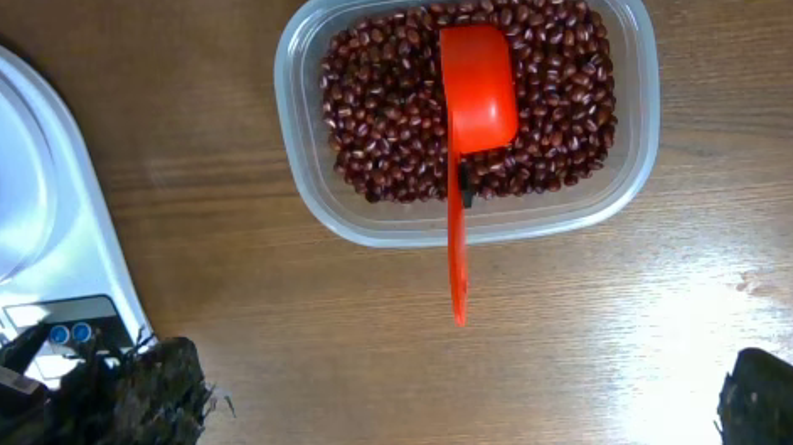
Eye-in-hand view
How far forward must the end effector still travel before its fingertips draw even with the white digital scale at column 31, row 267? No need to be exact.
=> 19 centimeters
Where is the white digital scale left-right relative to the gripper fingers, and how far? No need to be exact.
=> left 25 centimeters
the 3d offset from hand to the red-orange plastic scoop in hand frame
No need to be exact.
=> right 0 centimeters; up 1 centimeter; forward 16 centimeters
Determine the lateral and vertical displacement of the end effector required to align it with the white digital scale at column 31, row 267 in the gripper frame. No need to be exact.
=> left 25 centimeters; down 11 centimeters
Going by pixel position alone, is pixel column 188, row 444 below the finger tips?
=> yes
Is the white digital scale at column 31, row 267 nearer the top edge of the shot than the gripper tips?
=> yes
